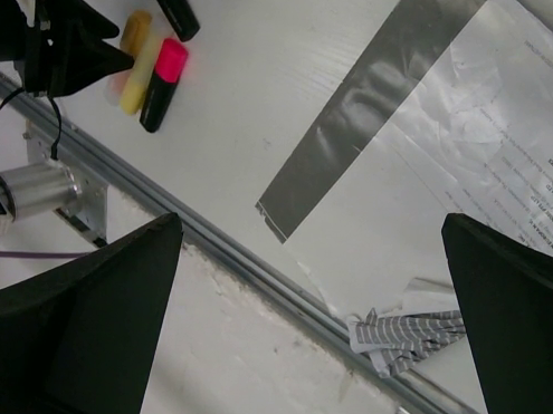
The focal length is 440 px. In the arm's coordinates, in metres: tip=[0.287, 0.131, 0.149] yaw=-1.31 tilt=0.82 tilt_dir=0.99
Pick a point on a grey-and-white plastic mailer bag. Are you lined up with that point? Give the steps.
Grey-and-white plastic mailer bag: at (489, 143)
Spot straight below the gripper: (452, 142)
Gap right in the picture ≈ 0.022 m
Gap up in the picture ≈ 0.002 m
Picture right, in the arm's axes = (cos(yaw), sin(yaw)) = (cos(-1.31), sin(-1.31)) = (0.258, -0.966)
Picture up, in the arm's axes = (-sin(yaw), cos(yaw)) = (0.966, 0.258)
Move = gap right · picture right + gap up · picture up = 0.022 · (0.258, -0.966) + 0.002 · (0.966, 0.258) = (0.008, -0.021) m
Target = tip + move = (0.287, 0.131) + (0.008, -0.021) = (0.295, 0.110) m
Distance to move = √(0.008² + (-0.021)²) = 0.022 m
Lined up (within 0.02 m)? 0.022 ≥ 0.02, so no
